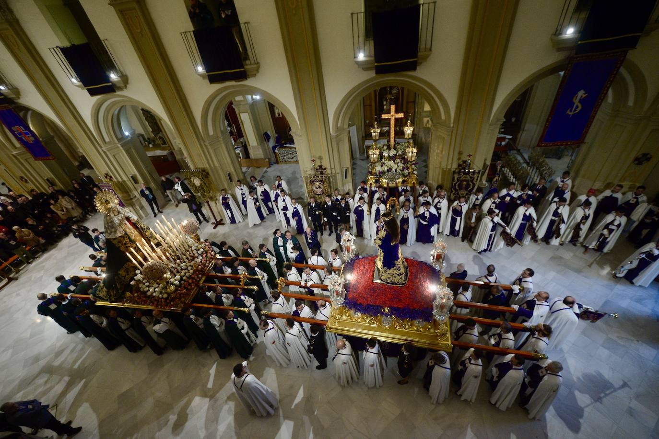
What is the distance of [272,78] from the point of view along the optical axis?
9.04m

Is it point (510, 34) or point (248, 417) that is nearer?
point (248, 417)

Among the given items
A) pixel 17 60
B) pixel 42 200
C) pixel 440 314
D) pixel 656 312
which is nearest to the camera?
pixel 440 314

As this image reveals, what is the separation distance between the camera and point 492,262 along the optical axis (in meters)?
8.16

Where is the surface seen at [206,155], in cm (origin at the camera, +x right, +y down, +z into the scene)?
(-490, -254, 1095)

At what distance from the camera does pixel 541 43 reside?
7172 mm

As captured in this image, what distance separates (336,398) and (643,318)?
7.21 meters

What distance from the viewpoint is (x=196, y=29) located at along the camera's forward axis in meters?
8.54

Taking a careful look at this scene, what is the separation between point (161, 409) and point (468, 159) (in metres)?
10.8

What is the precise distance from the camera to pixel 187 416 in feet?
19.1

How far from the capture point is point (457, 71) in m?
8.03

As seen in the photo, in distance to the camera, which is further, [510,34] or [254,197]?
[254,197]

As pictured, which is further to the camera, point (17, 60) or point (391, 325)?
point (17, 60)

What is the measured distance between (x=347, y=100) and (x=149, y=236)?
7092mm

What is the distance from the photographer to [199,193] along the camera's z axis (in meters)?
11.3

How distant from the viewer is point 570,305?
5324 mm

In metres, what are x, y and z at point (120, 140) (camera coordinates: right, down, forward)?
(-9.20, -3.47, 12.02)

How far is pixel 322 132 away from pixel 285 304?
236 inches

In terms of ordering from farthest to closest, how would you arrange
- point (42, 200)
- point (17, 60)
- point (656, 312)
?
point (42, 200) > point (17, 60) > point (656, 312)

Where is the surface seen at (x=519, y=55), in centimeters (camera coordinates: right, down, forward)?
(515, -444, 743)

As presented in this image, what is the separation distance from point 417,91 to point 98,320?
11.1 meters

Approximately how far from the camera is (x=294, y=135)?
32.5 ft

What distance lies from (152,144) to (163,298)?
17.8 metres
